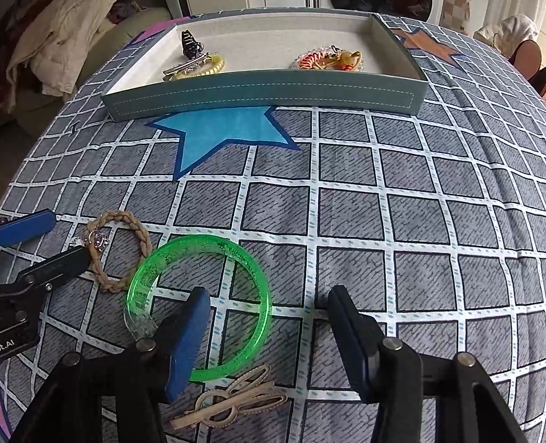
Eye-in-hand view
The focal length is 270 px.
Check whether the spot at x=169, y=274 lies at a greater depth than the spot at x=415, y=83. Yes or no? No.
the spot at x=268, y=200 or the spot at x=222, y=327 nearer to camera The spot at x=222, y=327.
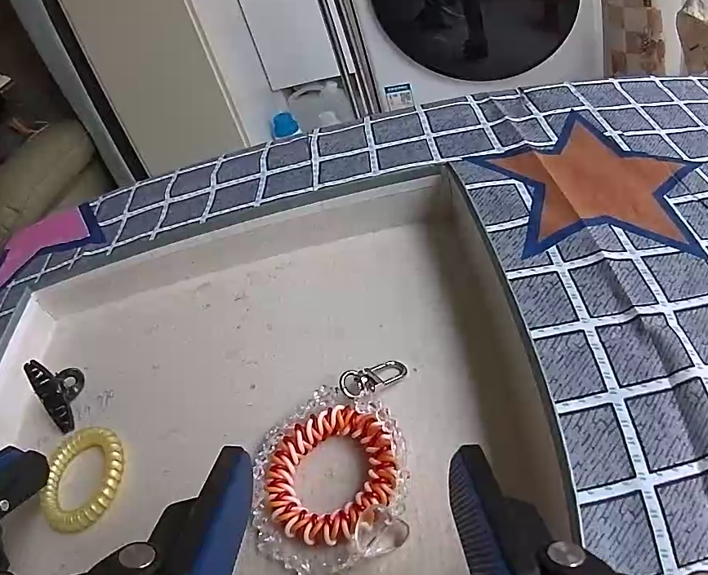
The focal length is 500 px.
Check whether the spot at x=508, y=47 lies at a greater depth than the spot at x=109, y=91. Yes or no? Yes.
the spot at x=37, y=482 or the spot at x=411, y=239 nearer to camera The spot at x=37, y=482.
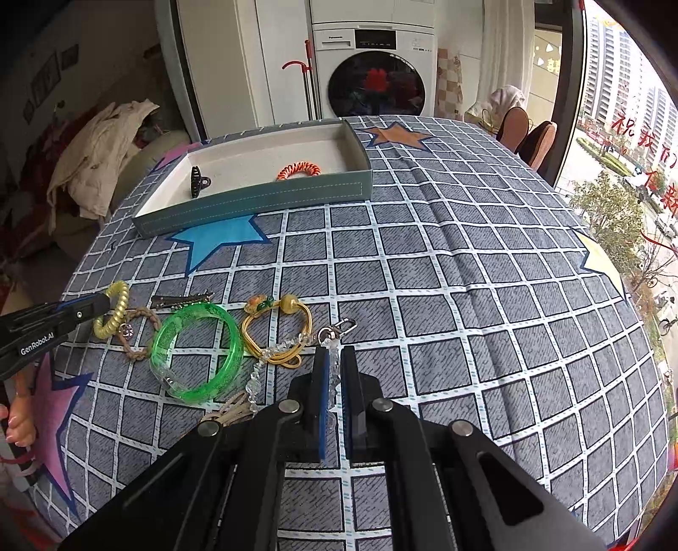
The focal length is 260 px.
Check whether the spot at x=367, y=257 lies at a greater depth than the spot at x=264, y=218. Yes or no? No.
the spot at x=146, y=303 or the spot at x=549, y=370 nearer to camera The spot at x=549, y=370.
